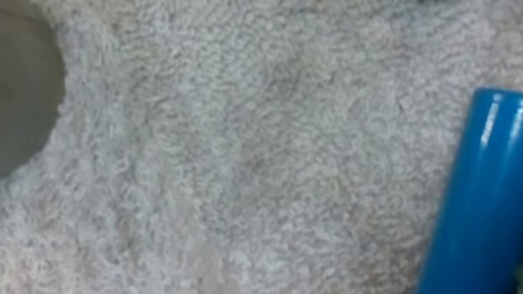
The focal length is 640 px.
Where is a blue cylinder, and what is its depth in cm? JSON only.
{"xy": [516, 130], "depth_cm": 11.6}
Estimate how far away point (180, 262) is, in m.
0.146
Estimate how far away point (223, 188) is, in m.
0.144
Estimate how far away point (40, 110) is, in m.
0.147
